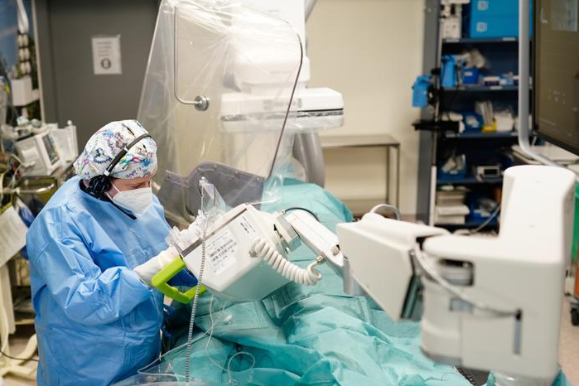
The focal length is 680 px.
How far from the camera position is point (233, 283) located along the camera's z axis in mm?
1612

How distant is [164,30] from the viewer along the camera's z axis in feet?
7.92

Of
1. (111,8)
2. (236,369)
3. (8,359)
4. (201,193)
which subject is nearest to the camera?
(236,369)

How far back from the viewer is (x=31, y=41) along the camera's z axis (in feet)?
16.0

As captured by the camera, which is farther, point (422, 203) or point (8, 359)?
point (422, 203)

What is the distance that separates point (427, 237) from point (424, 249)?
4 cm

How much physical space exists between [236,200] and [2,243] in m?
1.89

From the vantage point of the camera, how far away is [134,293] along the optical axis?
1777 millimetres

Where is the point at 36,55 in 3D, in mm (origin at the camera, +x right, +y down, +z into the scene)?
(-1917, -1043, 4997)

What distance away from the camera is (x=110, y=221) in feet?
7.04

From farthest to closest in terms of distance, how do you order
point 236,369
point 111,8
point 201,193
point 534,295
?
point 111,8, point 201,193, point 236,369, point 534,295

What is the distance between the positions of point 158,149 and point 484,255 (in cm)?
190

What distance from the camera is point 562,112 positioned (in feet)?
6.93

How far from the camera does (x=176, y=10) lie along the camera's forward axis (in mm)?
2343

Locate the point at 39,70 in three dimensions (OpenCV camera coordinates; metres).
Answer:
(-1.91, -0.93, 5.05)

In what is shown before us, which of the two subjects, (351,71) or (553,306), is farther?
(351,71)

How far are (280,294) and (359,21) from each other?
3752 millimetres

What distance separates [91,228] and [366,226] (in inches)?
46.3

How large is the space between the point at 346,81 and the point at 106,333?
408 cm

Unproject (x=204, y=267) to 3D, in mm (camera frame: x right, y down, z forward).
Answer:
(-207, 180, 1639)

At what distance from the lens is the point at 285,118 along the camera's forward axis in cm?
223

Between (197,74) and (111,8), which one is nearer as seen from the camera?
(197,74)

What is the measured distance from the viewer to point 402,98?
18.5 feet
